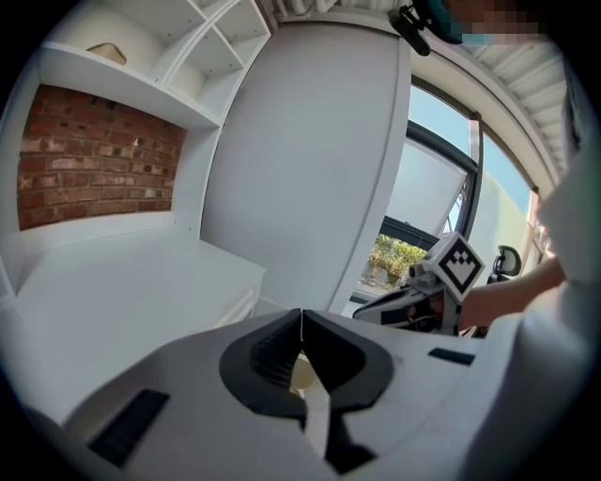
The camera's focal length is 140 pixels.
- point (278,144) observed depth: 77.2 cm
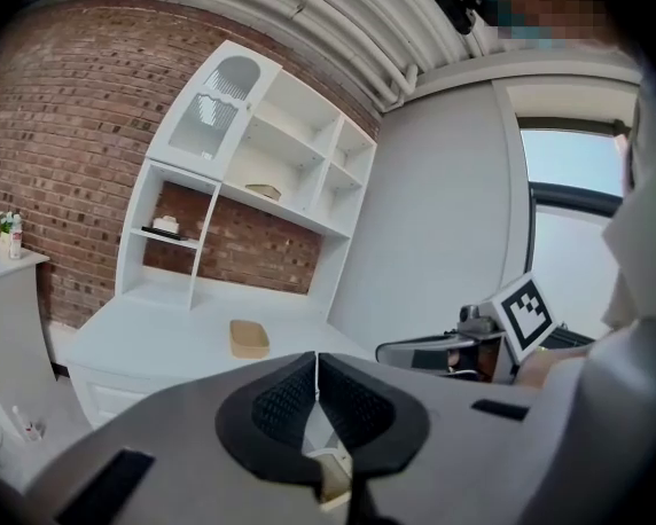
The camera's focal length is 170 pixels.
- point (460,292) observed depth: 80.0 cm
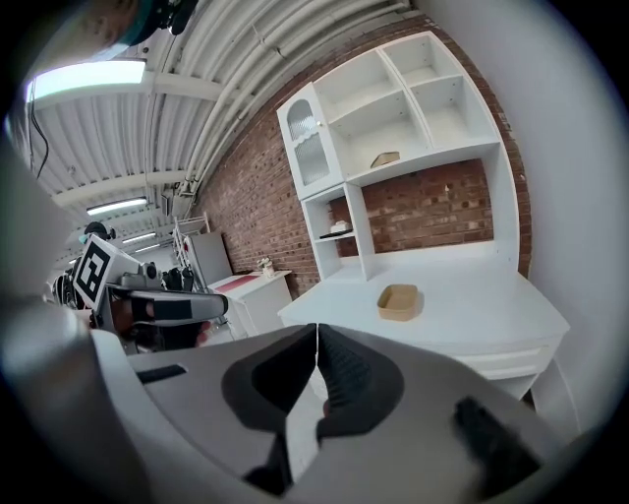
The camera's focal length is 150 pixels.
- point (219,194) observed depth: 221.8 cm
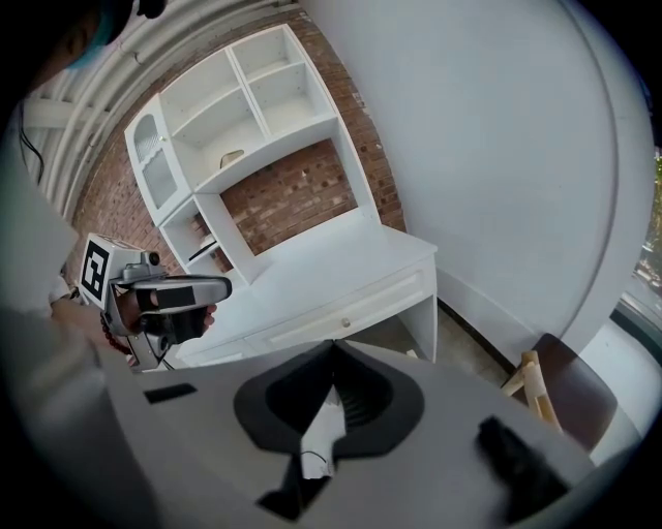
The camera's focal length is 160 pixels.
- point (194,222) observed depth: 84.9 cm
